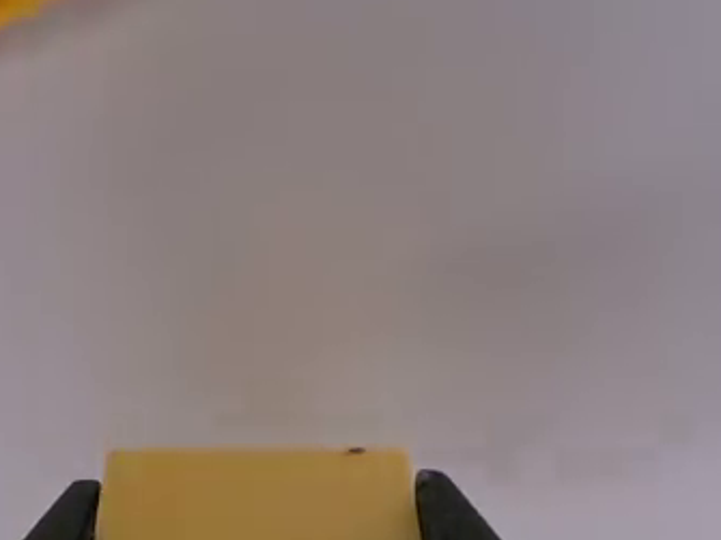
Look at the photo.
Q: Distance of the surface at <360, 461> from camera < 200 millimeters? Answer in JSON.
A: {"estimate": true}
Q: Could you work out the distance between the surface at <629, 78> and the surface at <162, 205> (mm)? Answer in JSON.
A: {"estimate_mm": 67}
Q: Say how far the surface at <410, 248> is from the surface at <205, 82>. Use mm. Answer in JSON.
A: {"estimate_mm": 39}
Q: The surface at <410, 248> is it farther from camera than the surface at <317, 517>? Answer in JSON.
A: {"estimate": true}
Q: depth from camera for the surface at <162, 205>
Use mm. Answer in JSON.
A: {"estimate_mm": 122}
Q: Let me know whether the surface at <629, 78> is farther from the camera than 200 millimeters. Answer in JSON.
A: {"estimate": false}
